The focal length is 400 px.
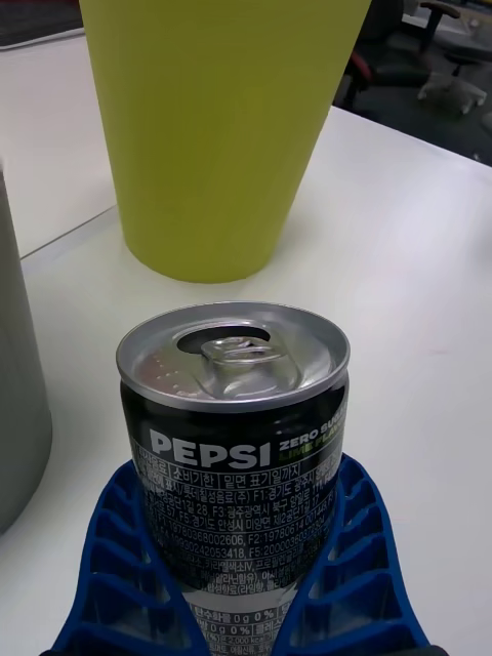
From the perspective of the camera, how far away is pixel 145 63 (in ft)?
0.758

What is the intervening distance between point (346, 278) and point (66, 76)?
558 mm

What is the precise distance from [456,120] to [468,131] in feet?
0.612

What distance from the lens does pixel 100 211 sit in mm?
415

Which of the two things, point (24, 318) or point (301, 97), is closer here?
point (24, 318)

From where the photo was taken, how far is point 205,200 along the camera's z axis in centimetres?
29.9

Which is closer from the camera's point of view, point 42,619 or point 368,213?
point 42,619

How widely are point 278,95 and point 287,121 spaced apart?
0.021 m

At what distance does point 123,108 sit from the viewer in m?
0.263

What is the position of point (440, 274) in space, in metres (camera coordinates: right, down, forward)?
(0.210, -0.060, 0.431)

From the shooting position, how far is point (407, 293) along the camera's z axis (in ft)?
1.315

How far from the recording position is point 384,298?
0.391m

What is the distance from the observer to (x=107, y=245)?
38.3 centimetres

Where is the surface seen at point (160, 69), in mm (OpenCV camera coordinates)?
(-49, -151, 230)

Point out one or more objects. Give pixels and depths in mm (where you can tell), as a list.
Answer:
- can [239,431]
- green bin [214,124]: 253 mm

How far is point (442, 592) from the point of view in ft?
0.749

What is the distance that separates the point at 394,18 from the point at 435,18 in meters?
0.461

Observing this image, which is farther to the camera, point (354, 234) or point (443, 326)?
point (354, 234)
